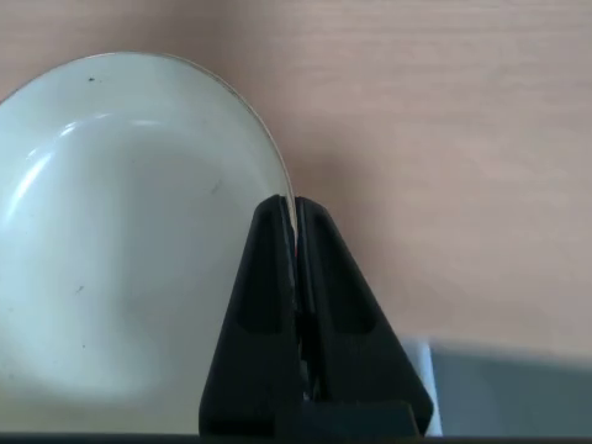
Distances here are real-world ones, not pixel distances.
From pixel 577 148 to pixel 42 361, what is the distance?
257 mm

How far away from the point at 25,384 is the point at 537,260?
225 mm

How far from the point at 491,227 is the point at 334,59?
11.7 cm

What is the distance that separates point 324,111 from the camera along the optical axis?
21.5 cm

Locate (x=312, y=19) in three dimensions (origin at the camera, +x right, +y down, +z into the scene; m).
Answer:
(0.009, -0.115, 0.230)

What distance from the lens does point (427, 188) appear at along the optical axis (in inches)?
7.86

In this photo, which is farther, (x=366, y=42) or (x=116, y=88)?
(x=366, y=42)

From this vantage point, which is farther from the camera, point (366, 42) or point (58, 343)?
point (366, 42)

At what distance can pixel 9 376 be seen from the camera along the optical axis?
0.512 feet

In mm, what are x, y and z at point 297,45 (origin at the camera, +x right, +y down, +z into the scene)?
(1, -99, 227)

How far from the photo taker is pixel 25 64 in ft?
0.798

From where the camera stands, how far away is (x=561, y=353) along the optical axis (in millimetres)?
177

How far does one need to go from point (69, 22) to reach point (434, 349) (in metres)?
0.285

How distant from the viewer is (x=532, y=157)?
0.652 feet

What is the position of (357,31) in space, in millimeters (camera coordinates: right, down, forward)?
(33, -105, 225)

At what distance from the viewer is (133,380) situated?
0.526ft

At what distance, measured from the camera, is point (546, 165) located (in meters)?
0.197

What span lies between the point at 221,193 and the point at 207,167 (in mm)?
13

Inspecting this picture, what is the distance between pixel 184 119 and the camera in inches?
6.57

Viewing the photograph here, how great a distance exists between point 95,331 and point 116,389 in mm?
26
